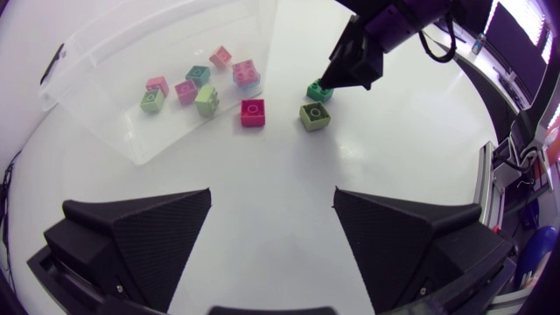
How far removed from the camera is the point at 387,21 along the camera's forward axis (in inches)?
5.76

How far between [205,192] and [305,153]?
0.563 feet

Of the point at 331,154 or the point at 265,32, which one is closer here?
the point at 265,32

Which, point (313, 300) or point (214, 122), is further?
point (214, 122)

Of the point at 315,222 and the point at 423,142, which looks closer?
the point at 315,222

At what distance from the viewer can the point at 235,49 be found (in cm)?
20.5

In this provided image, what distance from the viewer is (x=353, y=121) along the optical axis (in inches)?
11.14

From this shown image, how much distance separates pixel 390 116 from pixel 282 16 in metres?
0.409

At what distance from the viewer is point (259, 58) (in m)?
0.246

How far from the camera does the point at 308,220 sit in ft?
0.678

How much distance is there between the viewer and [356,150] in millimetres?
255

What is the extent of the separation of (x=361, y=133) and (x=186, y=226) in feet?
0.863

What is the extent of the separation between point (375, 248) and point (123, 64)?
201 millimetres

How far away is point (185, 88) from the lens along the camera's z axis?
199mm

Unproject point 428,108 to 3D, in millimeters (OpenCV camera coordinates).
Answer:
(323, -72, 312)

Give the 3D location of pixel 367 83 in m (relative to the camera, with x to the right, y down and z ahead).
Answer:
(0.090, -0.055, 0.165)

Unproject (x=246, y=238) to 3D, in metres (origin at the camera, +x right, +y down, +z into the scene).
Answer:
(-0.027, 0.103, 0.194)

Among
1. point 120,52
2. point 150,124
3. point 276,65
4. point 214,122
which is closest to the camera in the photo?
point 120,52

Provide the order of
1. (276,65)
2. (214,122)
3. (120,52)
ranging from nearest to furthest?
1. (120,52)
2. (214,122)
3. (276,65)

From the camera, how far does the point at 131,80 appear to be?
5.46 inches

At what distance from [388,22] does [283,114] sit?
189 mm

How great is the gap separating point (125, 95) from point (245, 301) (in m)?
0.236

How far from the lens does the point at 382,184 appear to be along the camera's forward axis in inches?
9.01
